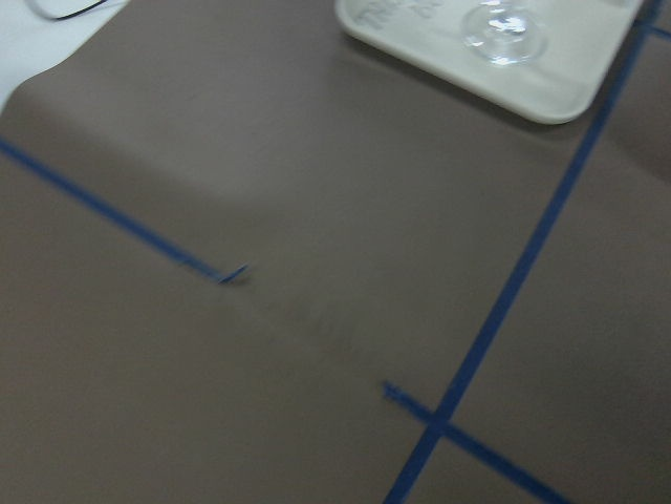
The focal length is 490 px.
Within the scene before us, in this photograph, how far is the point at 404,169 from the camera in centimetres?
36.5

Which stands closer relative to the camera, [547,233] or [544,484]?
[544,484]

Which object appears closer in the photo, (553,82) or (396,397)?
(396,397)

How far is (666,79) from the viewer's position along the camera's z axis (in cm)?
39.9

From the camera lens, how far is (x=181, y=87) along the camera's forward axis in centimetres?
39.9

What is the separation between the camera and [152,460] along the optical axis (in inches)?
11.18

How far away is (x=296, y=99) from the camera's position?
393 mm

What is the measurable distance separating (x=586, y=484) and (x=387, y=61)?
337 millimetres

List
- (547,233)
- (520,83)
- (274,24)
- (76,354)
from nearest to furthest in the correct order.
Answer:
(76,354) → (547,233) → (520,83) → (274,24)

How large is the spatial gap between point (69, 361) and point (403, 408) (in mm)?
211

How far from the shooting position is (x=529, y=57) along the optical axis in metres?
0.406

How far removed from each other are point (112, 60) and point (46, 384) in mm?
268

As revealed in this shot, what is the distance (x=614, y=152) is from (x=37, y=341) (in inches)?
16.88

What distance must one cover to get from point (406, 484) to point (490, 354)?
0.309 ft

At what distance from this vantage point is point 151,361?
30.7 cm

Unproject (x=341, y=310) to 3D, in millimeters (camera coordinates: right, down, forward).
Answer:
(3, 36, 321)

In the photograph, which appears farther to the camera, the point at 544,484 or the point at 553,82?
the point at 553,82

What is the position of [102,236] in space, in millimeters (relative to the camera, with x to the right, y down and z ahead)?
(-164, -13, 343)

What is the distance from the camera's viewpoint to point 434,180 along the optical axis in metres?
0.361

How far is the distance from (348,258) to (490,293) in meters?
0.097

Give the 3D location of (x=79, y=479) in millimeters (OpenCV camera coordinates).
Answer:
(-148, 129, 280)

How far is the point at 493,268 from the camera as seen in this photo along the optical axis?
13.09 inches

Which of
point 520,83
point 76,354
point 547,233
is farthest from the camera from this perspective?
point 520,83
